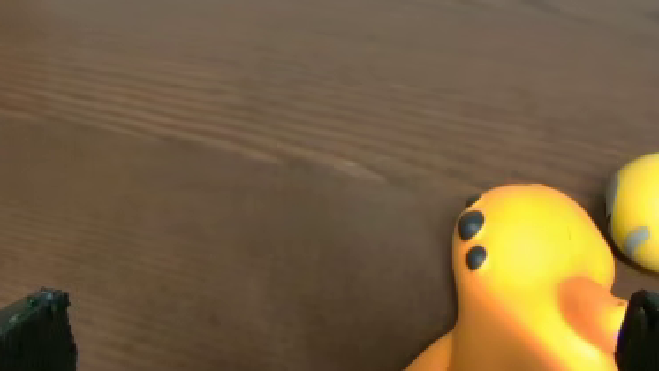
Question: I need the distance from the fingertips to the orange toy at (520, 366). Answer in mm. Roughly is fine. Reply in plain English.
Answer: approx 121 millimeters

